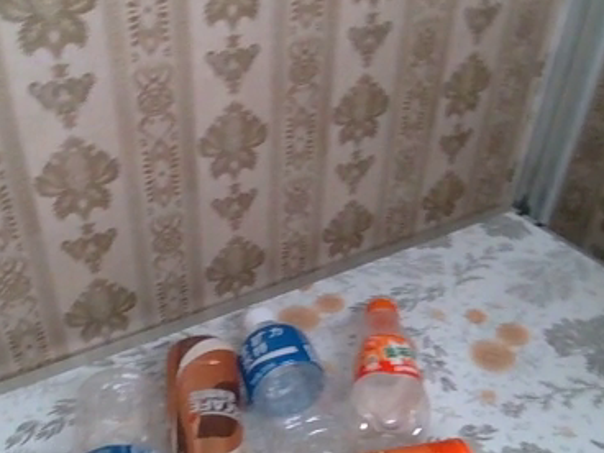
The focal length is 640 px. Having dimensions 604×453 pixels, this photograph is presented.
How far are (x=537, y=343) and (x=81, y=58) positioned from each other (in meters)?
0.468

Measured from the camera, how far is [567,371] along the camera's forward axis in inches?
22.82

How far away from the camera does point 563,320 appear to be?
0.641 metres

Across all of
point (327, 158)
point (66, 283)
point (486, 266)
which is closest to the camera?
point (66, 283)

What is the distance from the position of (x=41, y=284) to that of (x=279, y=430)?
9.32 inches

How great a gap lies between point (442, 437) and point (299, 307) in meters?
0.192

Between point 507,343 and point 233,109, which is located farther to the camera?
point 507,343

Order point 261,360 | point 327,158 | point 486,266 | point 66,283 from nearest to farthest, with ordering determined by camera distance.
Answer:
point 261,360 < point 66,283 < point 327,158 < point 486,266

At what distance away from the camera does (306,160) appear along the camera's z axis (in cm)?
63.4

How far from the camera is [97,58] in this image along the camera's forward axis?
1.547ft

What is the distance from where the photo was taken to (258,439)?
1.609 feet

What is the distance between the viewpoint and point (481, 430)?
51.5cm

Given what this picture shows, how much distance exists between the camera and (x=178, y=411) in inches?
17.64

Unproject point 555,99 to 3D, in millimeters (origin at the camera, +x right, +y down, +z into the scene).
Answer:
(296, -147, 790)

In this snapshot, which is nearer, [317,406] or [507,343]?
[317,406]

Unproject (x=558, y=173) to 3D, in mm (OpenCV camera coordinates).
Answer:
(317, -64, 829)

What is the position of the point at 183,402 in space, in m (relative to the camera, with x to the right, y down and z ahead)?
(-0.086, 0.128, 0.449)

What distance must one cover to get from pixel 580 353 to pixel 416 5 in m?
0.355

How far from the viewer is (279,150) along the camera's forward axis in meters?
0.609

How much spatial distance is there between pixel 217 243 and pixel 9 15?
0.275 metres

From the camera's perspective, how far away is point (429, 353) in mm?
587

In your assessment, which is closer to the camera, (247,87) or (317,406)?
(317,406)

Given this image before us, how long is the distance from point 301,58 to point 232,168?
0.371 feet
